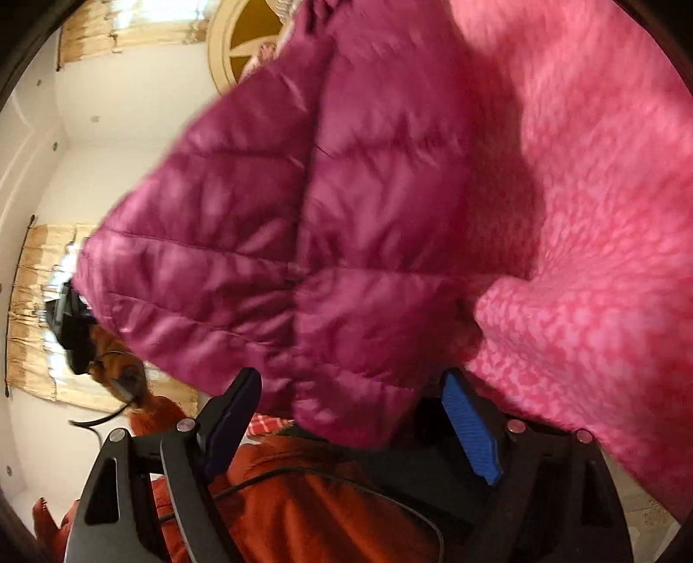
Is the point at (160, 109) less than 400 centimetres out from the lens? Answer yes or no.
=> Yes
